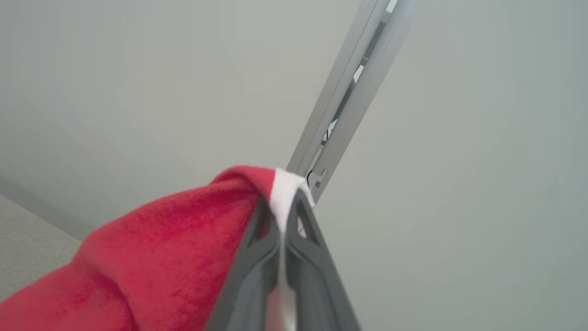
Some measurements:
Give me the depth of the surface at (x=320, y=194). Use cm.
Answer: 53.9 cm
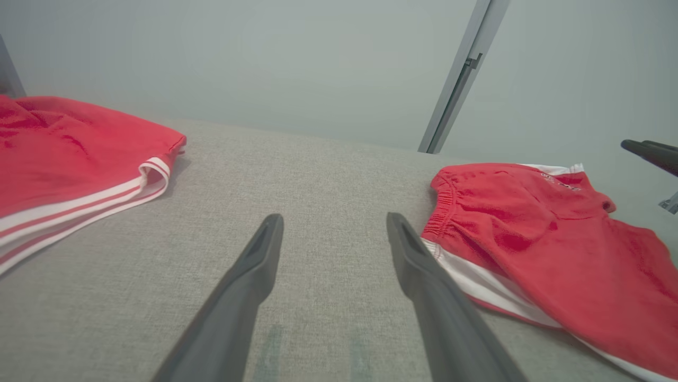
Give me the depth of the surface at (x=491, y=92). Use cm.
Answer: 64.7 cm
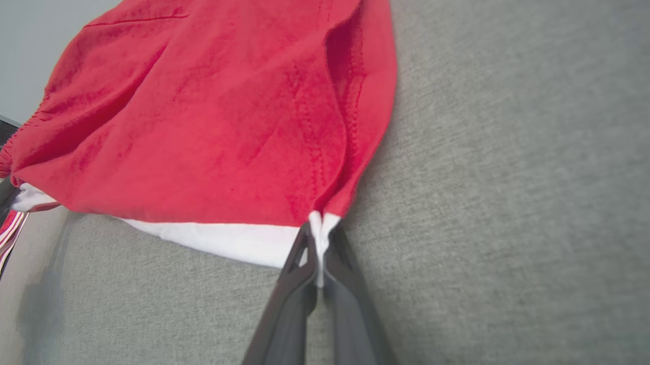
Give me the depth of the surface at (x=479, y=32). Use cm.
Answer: 9.2 cm
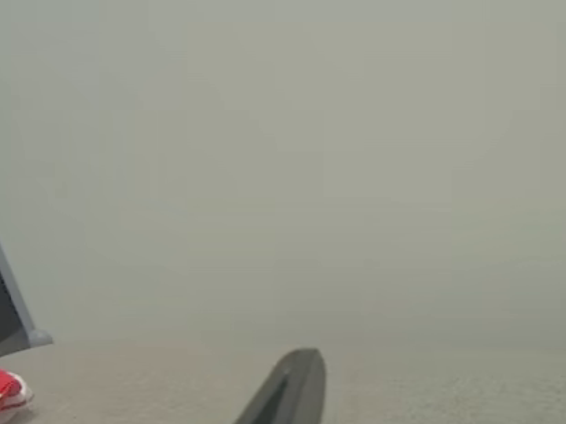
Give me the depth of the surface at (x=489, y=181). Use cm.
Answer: 68.7 cm
